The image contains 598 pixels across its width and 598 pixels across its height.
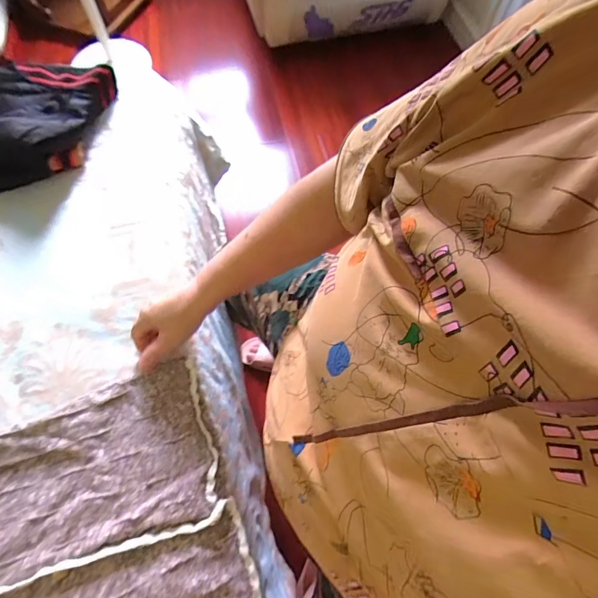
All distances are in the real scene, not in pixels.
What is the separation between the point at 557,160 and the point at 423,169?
6.9 cm

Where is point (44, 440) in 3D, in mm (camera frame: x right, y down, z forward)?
(-312, 173, 445)

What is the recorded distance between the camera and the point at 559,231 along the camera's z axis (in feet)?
0.55

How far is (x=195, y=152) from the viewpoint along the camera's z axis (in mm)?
861

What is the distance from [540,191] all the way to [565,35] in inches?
2.76

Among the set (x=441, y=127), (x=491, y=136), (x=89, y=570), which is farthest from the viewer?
(x=89, y=570)

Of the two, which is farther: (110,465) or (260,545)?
(260,545)

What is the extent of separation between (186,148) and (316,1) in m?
1.37

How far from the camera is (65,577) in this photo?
0.40 metres

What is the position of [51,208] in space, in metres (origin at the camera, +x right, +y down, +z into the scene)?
(-0.415, -0.151, 0.612)

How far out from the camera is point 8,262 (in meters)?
0.56

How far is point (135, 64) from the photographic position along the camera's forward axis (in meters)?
1.55

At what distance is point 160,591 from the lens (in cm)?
40.5

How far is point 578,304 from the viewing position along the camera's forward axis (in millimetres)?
158

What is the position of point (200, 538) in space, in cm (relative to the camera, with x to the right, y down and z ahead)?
(-11.7, 28.3, 43.6)

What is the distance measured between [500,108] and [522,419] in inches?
6.10

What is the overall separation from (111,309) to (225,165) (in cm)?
64.0

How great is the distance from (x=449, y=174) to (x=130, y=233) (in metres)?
0.52

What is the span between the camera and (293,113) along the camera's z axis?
5.555 feet

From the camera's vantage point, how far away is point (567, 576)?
16.9 centimetres

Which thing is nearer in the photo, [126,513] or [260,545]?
[126,513]

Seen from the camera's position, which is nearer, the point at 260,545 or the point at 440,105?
the point at 440,105

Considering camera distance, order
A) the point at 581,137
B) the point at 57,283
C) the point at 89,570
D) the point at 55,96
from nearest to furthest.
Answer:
the point at 581,137 → the point at 89,570 → the point at 57,283 → the point at 55,96
